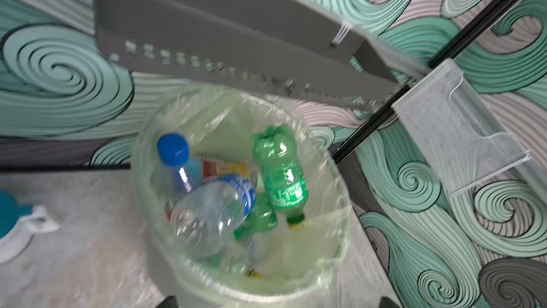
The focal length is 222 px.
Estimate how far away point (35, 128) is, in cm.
36.1
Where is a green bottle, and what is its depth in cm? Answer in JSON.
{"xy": [283, 171], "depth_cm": 30.9}
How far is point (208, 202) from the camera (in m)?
0.244
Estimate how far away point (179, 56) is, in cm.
19.3
